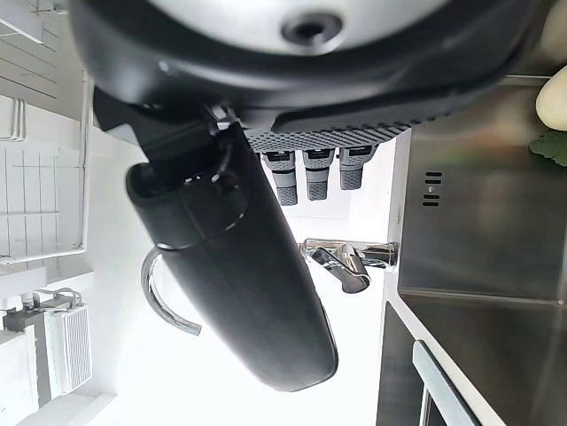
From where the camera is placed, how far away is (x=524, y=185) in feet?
1.139

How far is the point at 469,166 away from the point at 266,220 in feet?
1.291

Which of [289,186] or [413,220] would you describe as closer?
[289,186]

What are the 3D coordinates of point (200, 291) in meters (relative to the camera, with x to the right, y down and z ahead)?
(-0.020, 0.017, 0.066)

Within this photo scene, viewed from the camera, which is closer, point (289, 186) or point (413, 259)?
point (289, 186)

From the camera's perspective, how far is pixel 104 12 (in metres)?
0.039

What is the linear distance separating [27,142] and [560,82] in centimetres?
179.9

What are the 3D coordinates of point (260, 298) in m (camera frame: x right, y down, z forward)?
(-0.006, 0.019, 0.067)

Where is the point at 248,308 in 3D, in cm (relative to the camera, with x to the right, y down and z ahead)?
(-0.9, 2.2, 6.8)

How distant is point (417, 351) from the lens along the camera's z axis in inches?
11.29

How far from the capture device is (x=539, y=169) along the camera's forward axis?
345 mm

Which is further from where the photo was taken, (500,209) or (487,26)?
(500,209)

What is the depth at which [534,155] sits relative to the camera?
0.346 meters

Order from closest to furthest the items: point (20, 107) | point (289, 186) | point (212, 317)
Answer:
point (212, 317)
point (289, 186)
point (20, 107)

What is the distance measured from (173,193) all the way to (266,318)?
0.129 feet

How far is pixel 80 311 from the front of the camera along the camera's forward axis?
1.292m

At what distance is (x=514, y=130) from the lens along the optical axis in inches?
13.66

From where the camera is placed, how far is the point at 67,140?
4.483 feet

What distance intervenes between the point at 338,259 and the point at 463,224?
17.3cm

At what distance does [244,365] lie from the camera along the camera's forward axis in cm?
8.4

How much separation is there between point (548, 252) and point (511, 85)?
224mm

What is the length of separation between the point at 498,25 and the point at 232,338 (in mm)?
87

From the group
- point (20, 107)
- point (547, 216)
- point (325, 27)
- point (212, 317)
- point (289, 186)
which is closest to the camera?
point (325, 27)
